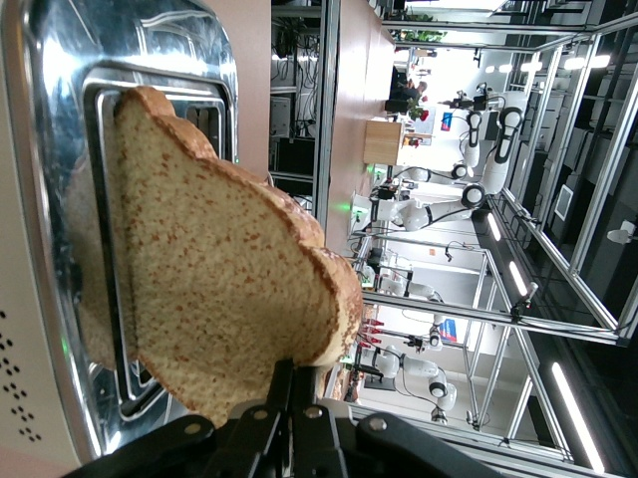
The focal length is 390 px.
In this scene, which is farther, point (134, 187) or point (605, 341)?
point (605, 341)

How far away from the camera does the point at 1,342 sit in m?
0.15

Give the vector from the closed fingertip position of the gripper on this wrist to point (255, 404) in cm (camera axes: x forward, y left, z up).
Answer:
(-3.9, 1.1, 0.6)

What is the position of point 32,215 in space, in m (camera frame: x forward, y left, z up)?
(0.132, 0.100, 0.009)

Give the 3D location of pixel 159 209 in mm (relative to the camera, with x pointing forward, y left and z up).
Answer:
(160, 67, 13)

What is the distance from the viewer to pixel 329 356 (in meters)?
0.15

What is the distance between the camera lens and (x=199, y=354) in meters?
0.17

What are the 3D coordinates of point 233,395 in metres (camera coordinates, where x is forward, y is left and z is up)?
(0.168, 0.038, -0.068)

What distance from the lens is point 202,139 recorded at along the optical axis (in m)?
0.16

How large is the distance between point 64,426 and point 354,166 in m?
1.97

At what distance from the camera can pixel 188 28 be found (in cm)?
19.2

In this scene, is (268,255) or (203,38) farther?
(203,38)

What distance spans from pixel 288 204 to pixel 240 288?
0.129 feet

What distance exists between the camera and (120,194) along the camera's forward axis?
0.531ft

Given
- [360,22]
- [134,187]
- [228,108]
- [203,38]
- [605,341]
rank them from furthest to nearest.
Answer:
[360,22]
[605,341]
[228,108]
[203,38]
[134,187]

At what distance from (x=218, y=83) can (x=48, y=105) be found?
11.5 cm

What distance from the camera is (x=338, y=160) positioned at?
63.27 inches

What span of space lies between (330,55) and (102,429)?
1.35 metres

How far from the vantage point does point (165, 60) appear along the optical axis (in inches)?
7.00

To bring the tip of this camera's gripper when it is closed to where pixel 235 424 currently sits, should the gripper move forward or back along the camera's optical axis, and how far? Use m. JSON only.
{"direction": "back", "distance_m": 0.050}

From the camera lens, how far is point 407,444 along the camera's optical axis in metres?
0.10

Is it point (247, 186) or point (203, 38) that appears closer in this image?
point (247, 186)

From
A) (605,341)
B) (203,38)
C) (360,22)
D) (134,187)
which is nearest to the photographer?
(134,187)

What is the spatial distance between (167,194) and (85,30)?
0.207 ft

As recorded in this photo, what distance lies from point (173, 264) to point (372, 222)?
2063mm

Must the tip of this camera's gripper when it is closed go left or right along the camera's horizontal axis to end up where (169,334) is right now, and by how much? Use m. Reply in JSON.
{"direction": "left", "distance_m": 0.058}

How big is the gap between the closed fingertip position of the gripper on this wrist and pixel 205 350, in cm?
4.2
